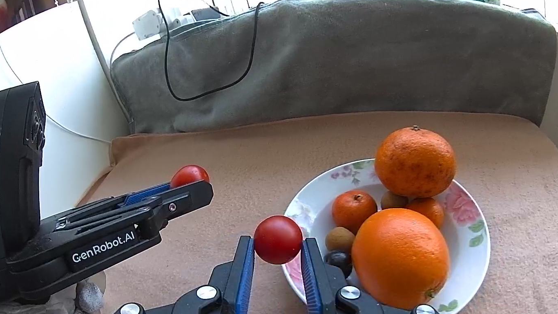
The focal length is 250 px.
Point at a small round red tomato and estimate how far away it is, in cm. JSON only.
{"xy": [278, 235], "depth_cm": 11.6}
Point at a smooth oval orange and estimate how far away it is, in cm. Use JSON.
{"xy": [400, 255], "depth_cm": 12.7}
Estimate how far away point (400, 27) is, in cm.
25.0
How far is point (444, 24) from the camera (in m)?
0.23
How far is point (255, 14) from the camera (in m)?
0.30
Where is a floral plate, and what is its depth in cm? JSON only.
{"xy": [464, 228], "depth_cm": 16.6}
